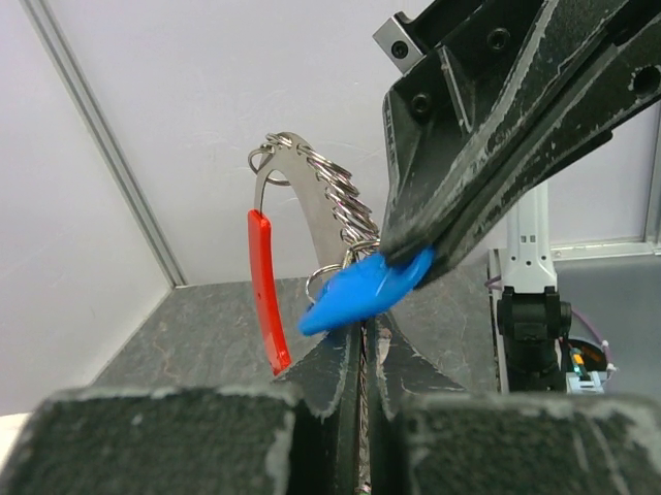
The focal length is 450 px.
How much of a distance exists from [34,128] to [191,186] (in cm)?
27.6

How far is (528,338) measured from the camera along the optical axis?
1.767 ft

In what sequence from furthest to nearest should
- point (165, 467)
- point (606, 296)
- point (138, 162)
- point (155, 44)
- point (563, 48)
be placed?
point (138, 162), point (155, 44), point (606, 296), point (563, 48), point (165, 467)

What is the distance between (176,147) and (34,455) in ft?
3.141

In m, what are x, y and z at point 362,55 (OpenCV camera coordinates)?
(0.054, -0.320, 0.740)

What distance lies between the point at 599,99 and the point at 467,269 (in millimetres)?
775

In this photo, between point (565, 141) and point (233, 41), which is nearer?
point (565, 141)

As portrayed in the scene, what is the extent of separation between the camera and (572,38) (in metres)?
0.098

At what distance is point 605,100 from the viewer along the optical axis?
0.100 m

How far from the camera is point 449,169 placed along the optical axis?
0.348 feet

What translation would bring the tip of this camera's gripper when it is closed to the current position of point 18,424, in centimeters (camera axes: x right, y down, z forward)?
(-38.2, 19.2, 41.4)

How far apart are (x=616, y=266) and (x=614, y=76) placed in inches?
30.74

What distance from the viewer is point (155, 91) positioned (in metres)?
0.866

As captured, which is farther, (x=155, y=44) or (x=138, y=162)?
(x=138, y=162)

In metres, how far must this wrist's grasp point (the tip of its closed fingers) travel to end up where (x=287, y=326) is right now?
0.704

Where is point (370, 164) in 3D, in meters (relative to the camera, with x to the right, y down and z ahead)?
(0.076, -0.156, 0.837)

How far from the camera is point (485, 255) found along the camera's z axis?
0.872 metres

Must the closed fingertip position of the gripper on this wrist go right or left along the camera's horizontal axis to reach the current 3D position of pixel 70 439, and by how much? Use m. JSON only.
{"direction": "left", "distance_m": 0.030}

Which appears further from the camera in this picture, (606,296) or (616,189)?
(616,189)

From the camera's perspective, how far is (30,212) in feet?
2.605

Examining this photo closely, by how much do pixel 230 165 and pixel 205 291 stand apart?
0.293m

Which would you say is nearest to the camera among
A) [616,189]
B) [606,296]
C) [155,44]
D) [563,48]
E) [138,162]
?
[563,48]

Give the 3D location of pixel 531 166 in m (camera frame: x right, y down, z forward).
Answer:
(0.046, -0.019, 0.099)

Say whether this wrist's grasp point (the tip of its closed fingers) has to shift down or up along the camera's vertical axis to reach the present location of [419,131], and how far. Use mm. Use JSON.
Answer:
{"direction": "up", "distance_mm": 56}

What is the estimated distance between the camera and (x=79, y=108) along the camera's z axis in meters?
0.896

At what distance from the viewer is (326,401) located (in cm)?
7.0

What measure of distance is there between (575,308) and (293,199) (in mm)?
558
